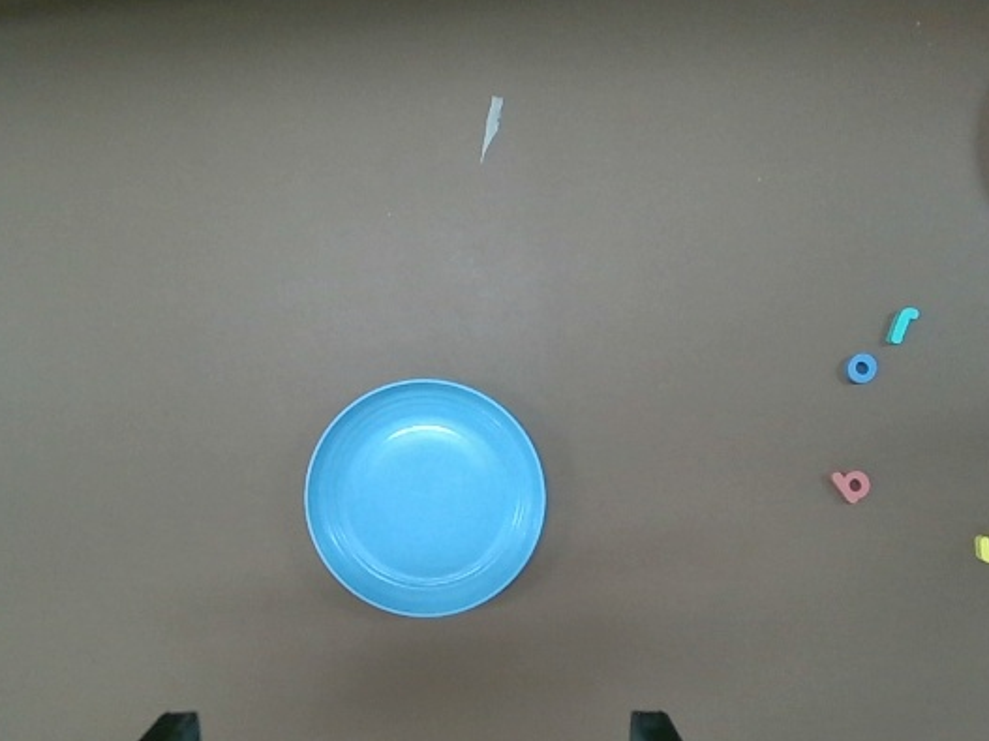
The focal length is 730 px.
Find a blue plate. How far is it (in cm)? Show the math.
Location: (425, 499)
Opposite edges: (340, 413), (509, 582)
Size in the image = sqrt((509 - 340)^2 + (582 - 413)^2) = 239 px
True size: about 19.7 cm
Distance = focal length * true size / size in the image = 730 * 19.7 / 239 = 60.2 cm
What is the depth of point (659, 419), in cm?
62.1
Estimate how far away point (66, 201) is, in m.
0.597
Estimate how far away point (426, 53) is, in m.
0.593
